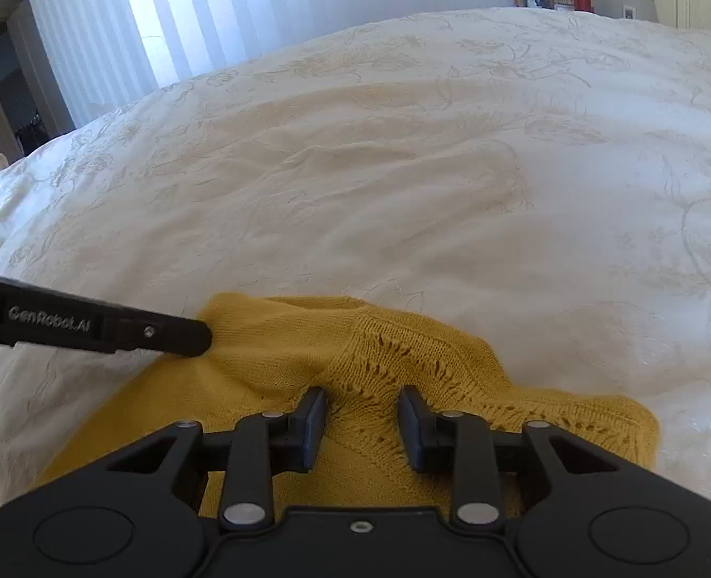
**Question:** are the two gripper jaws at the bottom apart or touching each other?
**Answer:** They're apart, with a gap between them.

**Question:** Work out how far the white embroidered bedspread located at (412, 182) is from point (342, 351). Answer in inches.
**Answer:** roughly 6.5 inches

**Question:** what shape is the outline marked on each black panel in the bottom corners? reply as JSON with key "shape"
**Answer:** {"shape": "oval"}

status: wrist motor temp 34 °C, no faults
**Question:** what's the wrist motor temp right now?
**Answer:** 34 °C

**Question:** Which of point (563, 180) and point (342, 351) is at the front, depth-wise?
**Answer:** point (342, 351)

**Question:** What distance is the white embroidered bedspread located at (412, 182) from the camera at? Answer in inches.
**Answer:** roughly 10.3 inches

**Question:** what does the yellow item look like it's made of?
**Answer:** It looks like knitted fabric.

